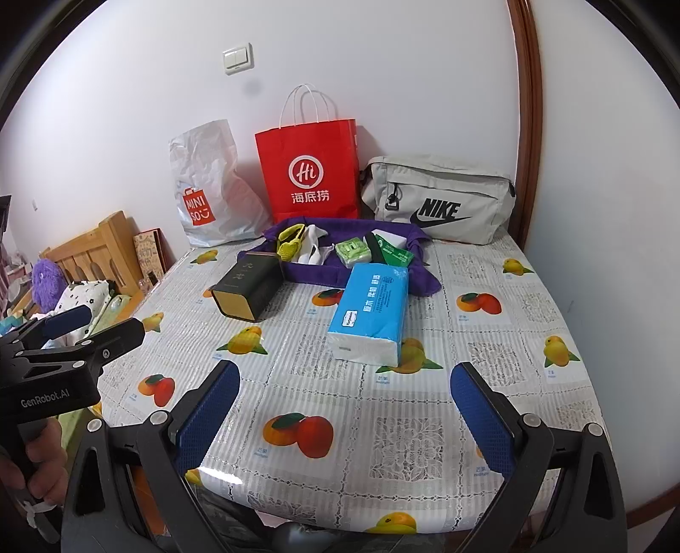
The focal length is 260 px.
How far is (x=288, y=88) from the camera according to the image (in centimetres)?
53.7

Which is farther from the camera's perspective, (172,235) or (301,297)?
(172,235)

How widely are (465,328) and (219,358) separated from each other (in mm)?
379

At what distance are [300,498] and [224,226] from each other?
604 mm

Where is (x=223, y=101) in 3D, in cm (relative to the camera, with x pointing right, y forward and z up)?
(-35.6, 55.2, 54.6)

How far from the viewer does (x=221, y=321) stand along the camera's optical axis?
0.426 meters

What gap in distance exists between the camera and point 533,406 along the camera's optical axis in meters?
0.245

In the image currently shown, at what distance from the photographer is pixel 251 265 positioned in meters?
0.439

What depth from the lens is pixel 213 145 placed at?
47.8 cm

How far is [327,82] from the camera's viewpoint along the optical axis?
20.72 inches

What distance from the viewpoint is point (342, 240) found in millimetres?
607

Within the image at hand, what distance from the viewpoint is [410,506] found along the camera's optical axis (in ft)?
0.614

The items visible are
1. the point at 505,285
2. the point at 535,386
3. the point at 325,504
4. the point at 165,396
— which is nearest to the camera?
the point at 325,504

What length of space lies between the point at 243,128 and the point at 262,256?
1.488 feet

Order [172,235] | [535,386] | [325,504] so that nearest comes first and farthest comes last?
[325,504]
[535,386]
[172,235]

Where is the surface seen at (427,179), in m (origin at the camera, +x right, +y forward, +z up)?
(0.184, 0.530, 0.247)

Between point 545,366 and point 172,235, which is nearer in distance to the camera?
point 545,366

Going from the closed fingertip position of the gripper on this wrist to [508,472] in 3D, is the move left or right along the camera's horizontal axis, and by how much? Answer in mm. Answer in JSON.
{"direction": "right", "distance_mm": 49}

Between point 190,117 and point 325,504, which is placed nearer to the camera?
point 325,504

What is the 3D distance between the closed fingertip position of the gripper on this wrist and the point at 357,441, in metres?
0.182

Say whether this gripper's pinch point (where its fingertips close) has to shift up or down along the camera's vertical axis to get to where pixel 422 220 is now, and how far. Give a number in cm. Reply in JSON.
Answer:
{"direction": "up", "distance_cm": 19.2}

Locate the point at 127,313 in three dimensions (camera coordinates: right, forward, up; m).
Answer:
(-0.870, 0.771, -0.095)

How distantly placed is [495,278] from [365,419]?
371 mm

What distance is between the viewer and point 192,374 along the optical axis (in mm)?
335

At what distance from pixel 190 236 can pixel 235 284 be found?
40.0cm

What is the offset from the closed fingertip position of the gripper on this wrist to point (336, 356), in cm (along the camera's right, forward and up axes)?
(-1.4, 21.6, -5.4)

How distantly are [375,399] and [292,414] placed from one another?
10.2 centimetres
